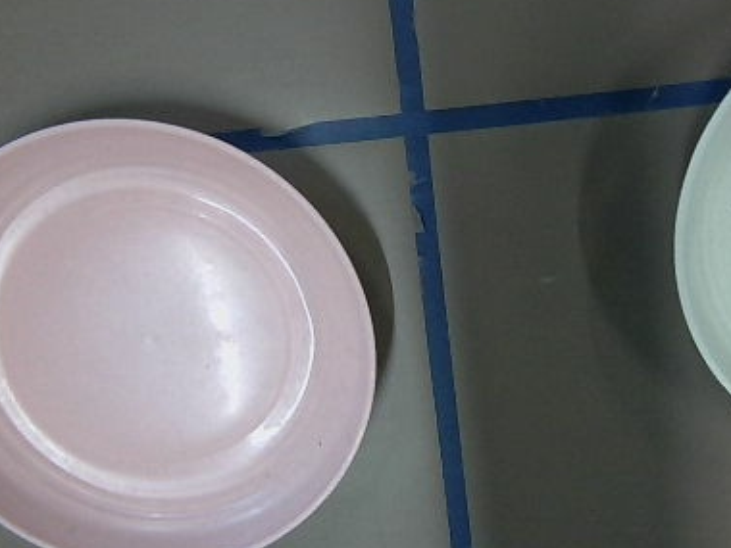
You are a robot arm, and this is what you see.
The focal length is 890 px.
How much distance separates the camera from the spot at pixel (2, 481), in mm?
378

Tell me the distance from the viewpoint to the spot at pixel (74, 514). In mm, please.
380

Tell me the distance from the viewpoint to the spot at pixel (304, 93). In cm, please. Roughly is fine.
34

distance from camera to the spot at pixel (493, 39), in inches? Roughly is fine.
13

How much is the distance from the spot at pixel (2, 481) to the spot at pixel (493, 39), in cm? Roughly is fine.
26

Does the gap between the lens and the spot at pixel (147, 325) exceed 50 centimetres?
no

